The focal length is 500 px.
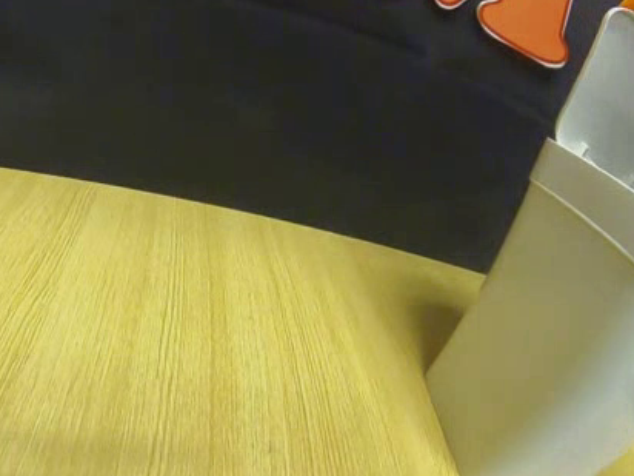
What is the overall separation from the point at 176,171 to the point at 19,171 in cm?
21.3

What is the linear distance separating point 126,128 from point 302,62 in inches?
9.65

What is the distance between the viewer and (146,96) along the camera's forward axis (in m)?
0.57

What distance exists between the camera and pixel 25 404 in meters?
0.25

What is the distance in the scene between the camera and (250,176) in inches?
25.89

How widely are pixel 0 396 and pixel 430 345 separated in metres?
0.43

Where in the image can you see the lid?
(631, 102)

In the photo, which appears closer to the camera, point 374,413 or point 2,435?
point 2,435

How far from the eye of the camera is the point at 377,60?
624 millimetres

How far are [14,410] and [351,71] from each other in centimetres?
57.7

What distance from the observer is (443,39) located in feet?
1.95

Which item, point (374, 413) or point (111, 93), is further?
point (111, 93)

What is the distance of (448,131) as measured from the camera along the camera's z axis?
0.65 metres

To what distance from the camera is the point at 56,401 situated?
0.867ft

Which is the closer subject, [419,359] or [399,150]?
[419,359]

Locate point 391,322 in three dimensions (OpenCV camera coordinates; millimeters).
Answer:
(85, 98, 534)

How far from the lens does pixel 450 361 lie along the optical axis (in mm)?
447

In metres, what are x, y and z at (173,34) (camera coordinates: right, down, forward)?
(-0.144, -0.279, 0.533)
